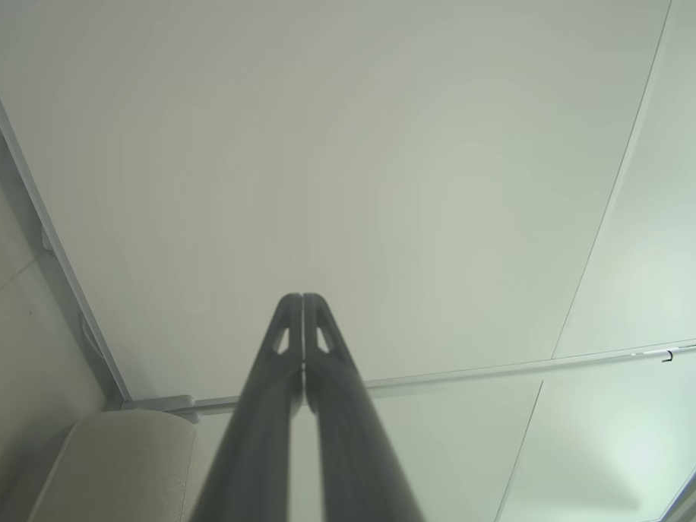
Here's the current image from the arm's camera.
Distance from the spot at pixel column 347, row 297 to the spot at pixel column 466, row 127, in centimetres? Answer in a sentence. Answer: A string stretched from the spot at pixel column 466, row 127 to the spot at pixel column 347, row 297 would measure 43.0cm.
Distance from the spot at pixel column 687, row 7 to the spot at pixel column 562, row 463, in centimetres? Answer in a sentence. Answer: A string stretched from the spot at pixel column 562, row 463 to the spot at pixel column 687, row 7 would measure 133.1cm.
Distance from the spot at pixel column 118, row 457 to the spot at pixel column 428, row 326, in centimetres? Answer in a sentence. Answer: A string stretched from the spot at pixel column 428, row 326 to the spot at pixel column 118, row 457 would measure 72.3cm.
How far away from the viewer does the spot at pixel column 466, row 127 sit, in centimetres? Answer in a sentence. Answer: The spot at pixel column 466, row 127 appears at a camera distance of 72.4cm.
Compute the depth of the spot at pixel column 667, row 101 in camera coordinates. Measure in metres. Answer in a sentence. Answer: In this image, the depth of the spot at pixel column 667, row 101 is roughly 0.735m.
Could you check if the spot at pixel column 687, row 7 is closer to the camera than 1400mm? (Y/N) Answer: Y
